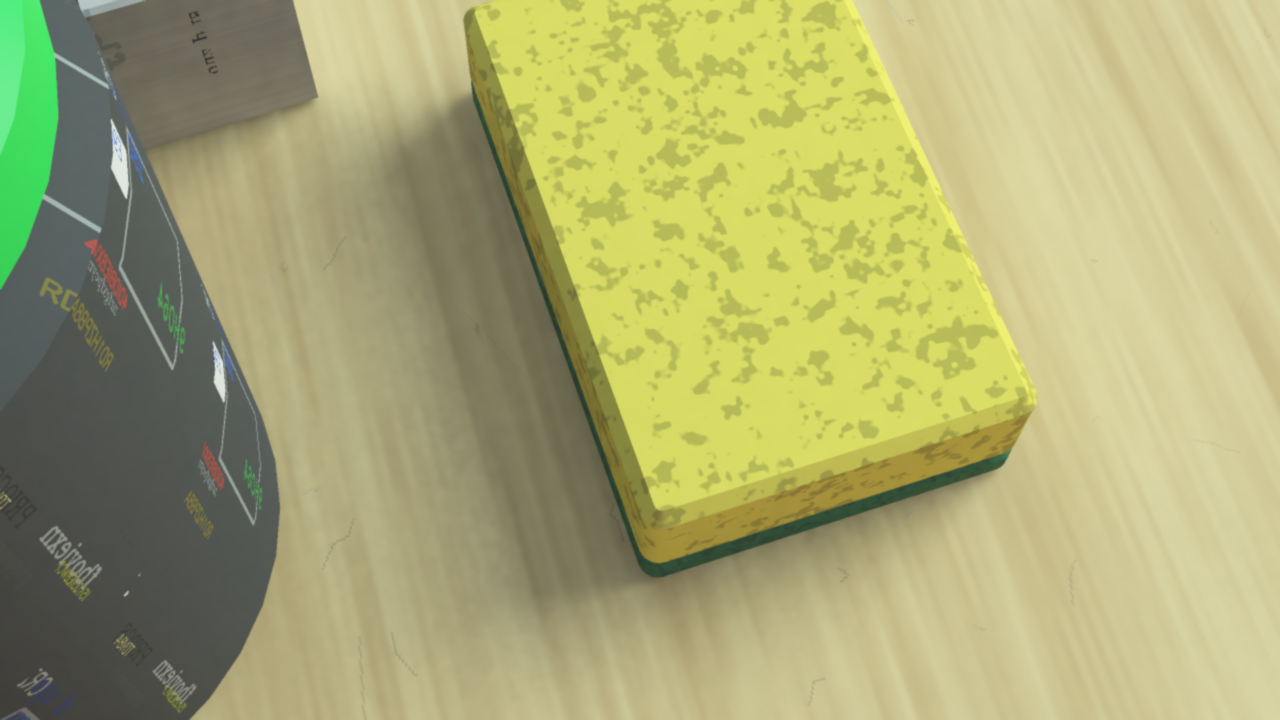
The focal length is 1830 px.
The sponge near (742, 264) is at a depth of 11 inches.
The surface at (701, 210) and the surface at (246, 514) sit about 3 inches from each other.
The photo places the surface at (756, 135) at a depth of 11 inches.
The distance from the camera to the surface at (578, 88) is 11 inches.
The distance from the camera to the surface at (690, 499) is 10 inches.
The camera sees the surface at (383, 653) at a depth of 11 inches.
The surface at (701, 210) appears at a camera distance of 11 inches.
